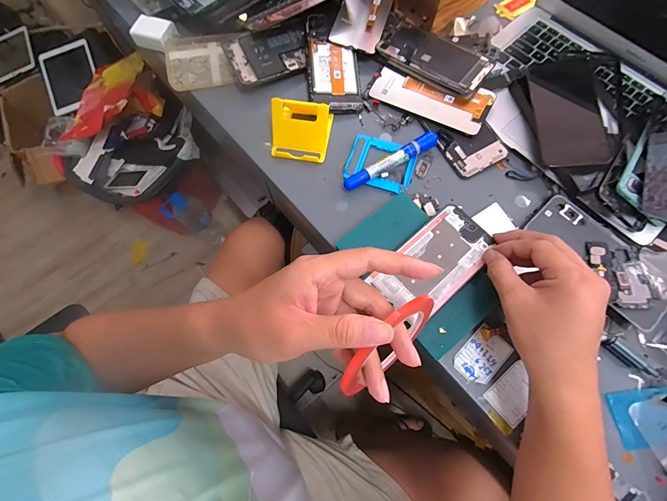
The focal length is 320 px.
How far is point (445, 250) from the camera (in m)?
0.351
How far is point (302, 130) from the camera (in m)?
0.380
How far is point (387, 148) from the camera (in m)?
0.409
